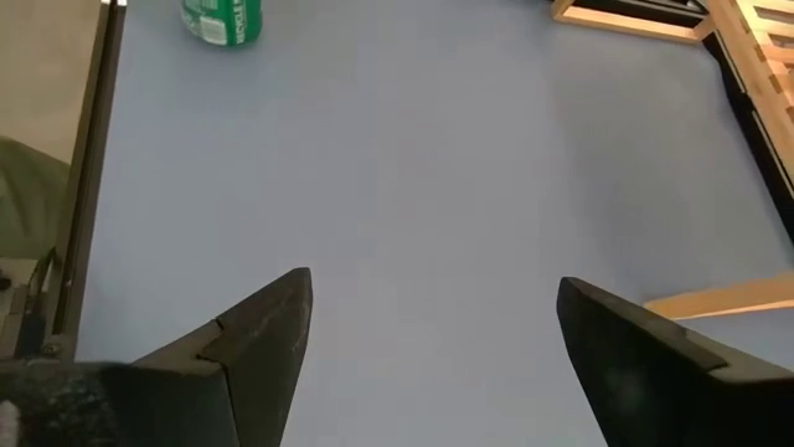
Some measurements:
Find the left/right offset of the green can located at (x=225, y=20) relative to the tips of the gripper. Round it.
left 0.15 m
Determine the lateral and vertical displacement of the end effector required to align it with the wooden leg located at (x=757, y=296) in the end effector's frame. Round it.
right 0.25 m / down 0.10 m
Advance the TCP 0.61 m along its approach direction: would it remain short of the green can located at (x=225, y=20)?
no
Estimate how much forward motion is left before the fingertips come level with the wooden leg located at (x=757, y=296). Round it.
about 0.16 m
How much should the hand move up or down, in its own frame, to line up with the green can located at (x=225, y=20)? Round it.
up 0.10 m
